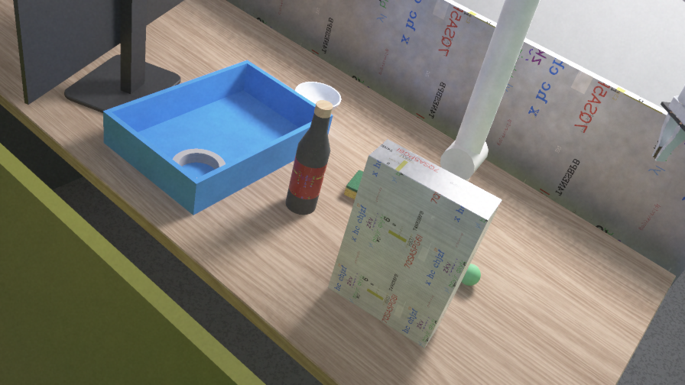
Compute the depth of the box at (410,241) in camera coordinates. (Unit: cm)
The camera is 95cm from the box at (410,241).

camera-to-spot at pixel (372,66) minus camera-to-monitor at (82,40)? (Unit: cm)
The spot at pixel (372,66) sits 50cm further back.

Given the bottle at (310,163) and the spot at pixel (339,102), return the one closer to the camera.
The bottle at (310,163) is closer.

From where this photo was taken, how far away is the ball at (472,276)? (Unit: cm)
115cm or so.

